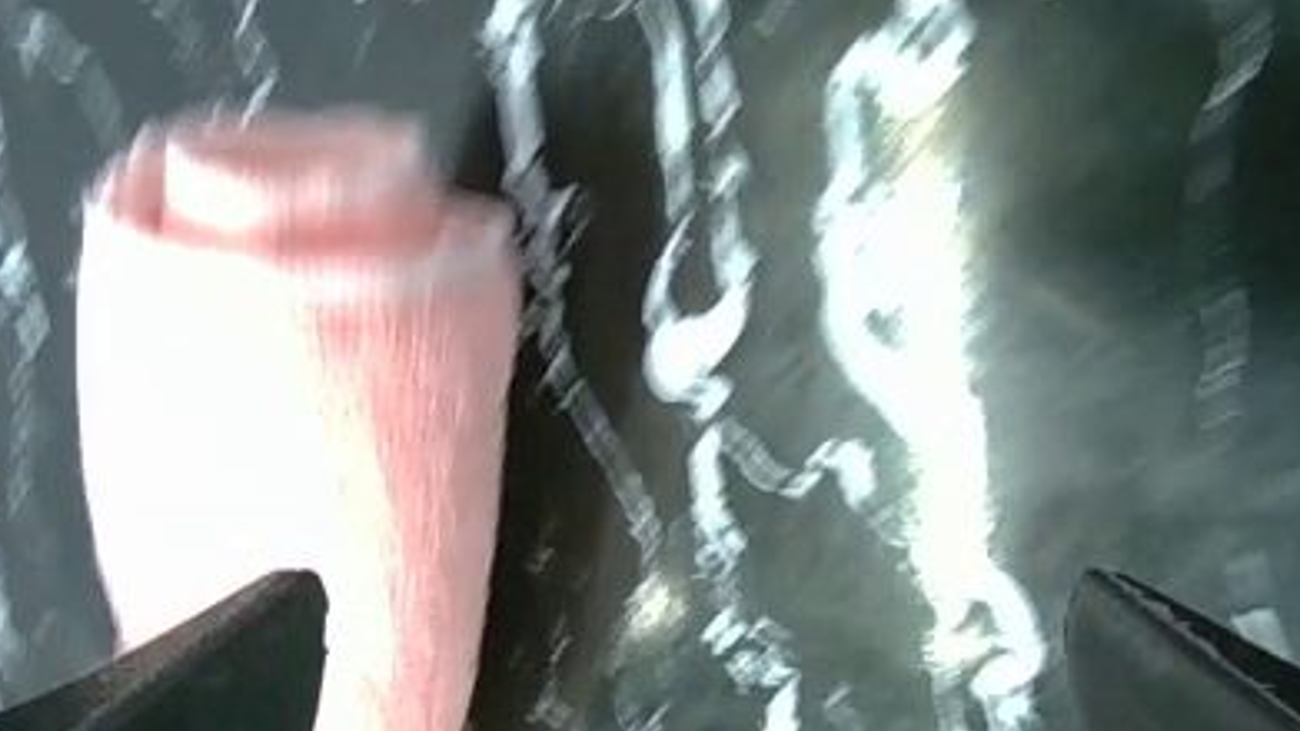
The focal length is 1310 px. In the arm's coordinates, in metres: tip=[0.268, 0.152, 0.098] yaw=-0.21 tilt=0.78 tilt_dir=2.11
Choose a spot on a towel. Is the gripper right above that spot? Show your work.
Towel: pixel (290, 300)
Where the gripper would land: (996, 400)
Gap right in the image ≈ -0.090 m
Gap up in the image ≈ 0.020 m
Image right, in the arm's axes = (cos(yaw), sin(yaw)) = (cos(-0.21), sin(-0.21)) = (0.978, -0.208)
Image up, in the arm's axes = (-sin(yaw), cos(yaw)) = (0.208, 0.978)
Move = gap right · image right + gap up · image up = -0.090 · (0.978, -0.208) + 0.020 · (0.208, 0.978) = (-0.084, 0.038) m
Target = tip + move = (0.268, 0.152) + (-0.084, 0.038) = (0.184, 0.190) m
Distance to move = √((-0.084)² + 0.038²) = 0.092 m
Lined up (within 0.02 m)? 0.092 ≥ 0.02, so no
